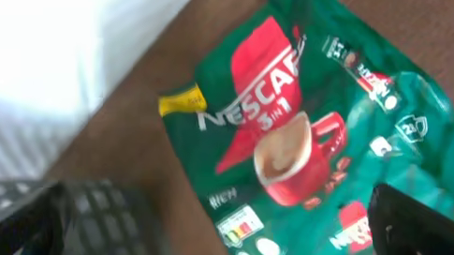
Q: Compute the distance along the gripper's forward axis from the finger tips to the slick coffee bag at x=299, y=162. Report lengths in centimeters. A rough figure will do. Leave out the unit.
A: 8
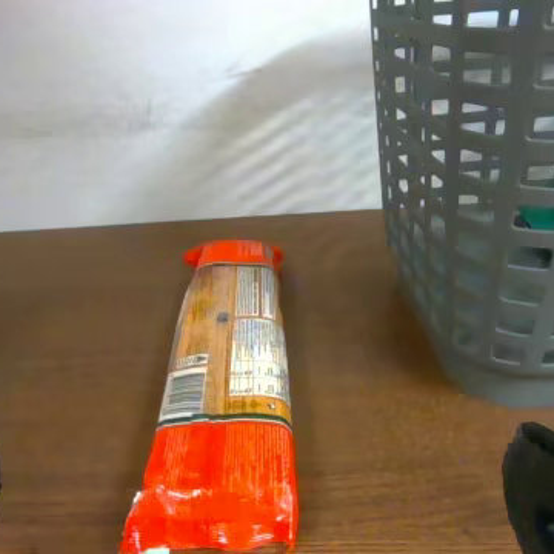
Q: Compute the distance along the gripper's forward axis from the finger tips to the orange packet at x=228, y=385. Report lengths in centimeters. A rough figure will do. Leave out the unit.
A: 18
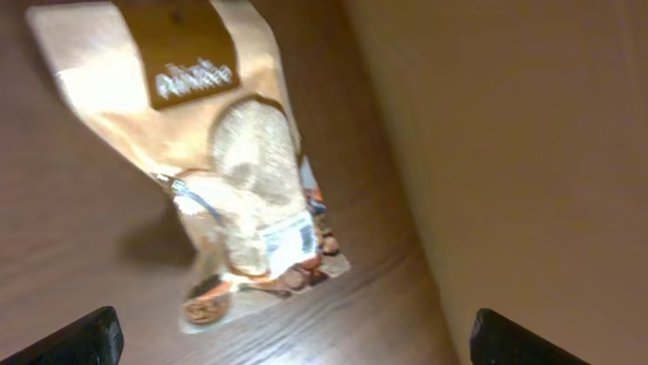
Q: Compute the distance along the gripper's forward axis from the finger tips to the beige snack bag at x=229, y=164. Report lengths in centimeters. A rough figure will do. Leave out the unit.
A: 16
